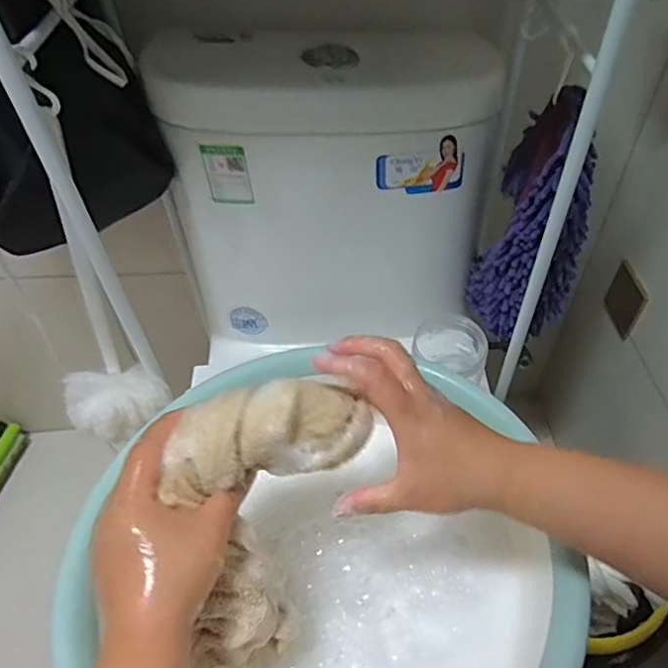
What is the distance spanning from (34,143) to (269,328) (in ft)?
1.127

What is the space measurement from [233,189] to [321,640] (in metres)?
0.456

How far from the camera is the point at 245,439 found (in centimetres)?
35.6

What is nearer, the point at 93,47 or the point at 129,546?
the point at 129,546

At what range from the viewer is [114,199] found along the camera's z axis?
1.943 feet

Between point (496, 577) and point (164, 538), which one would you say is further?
point (496, 577)

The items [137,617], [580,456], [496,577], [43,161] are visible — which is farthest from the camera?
[43,161]

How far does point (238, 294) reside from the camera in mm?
763

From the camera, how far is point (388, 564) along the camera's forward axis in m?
0.474

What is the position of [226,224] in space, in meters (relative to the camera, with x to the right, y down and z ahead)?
(-0.125, -0.131, 0.716)

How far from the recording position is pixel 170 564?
1.062ft

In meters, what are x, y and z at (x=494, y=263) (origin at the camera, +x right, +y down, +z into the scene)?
(0.196, -0.085, 0.667)

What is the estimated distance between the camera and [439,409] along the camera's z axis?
1.165ft

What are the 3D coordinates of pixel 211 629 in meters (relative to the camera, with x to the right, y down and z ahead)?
(-0.076, 0.189, 0.364)

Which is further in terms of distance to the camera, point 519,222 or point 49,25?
point 519,222

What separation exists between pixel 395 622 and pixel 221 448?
22.0 centimetres

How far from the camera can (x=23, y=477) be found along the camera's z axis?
1169 millimetres

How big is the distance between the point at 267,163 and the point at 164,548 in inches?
18.05

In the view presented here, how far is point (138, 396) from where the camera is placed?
2.236ft

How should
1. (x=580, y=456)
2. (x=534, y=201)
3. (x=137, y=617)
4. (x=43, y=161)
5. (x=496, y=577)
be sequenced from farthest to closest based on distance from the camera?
(x=534, y=201) > (x=43, y=161) > (x=496, y=577) > (x=580, y=456) > (x=137, y=617)

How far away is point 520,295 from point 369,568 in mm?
371

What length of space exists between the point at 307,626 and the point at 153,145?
0.477m

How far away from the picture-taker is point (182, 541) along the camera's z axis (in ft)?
1.088
